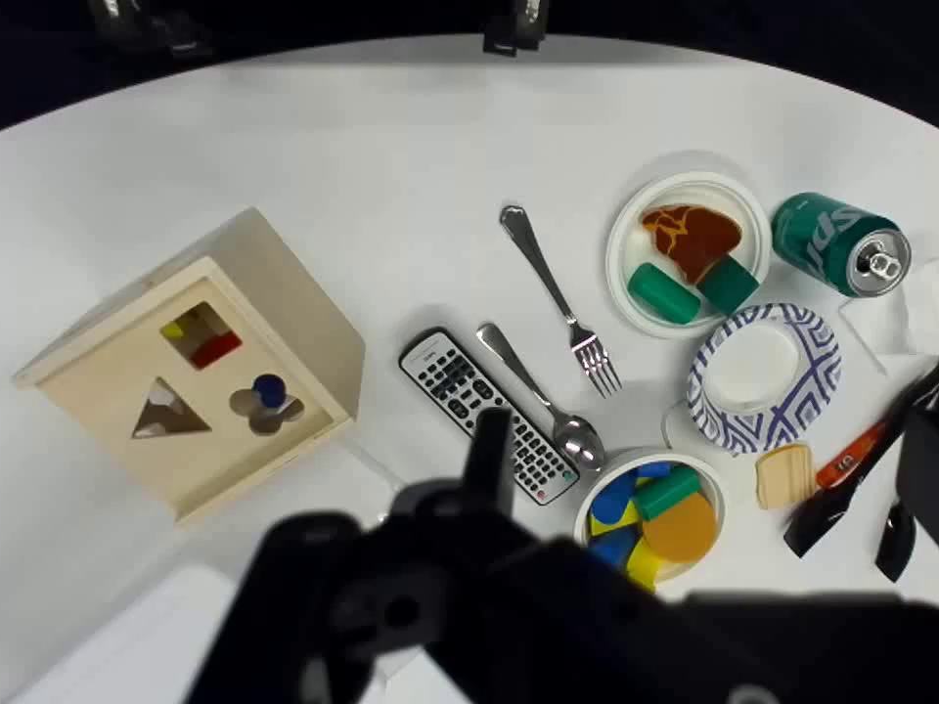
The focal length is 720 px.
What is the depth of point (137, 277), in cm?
54.5
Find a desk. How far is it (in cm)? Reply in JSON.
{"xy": [358, 165], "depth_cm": 55.0}
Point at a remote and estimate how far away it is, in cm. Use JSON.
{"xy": [456, 381], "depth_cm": 61.6}
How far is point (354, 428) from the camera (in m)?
0.64
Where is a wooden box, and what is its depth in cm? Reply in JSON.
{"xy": [214, 381], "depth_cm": 46.3}
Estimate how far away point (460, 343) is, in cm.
62.6
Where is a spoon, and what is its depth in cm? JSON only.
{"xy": [569, 427], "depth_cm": 66.4}
